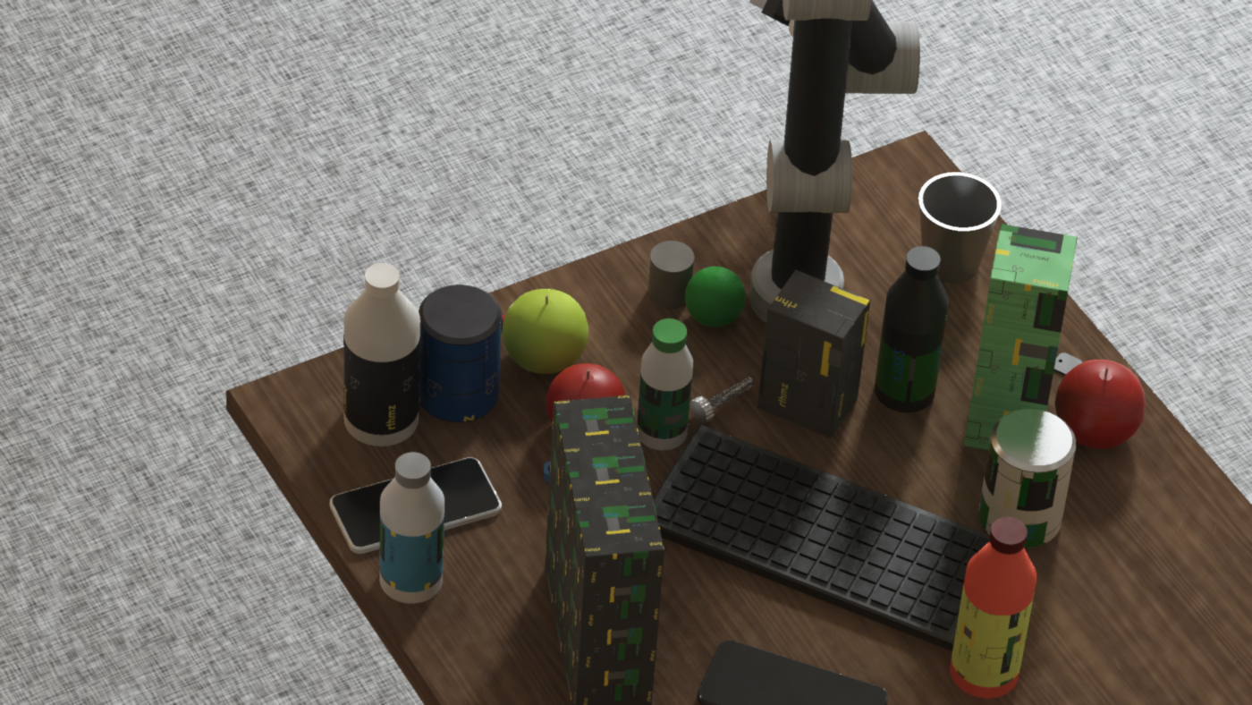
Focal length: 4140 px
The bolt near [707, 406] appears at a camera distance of three hundred seventy-three centimetres.
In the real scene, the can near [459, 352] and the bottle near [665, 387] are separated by nineteen centimetres, point to point.
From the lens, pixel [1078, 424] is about three hundred seventy centimetres away.
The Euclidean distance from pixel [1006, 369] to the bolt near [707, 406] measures twenty-seven centimetres.
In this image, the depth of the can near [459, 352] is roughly three hundred sixty-six centimetres.
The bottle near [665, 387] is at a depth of three hundred sixty-six centimetres.
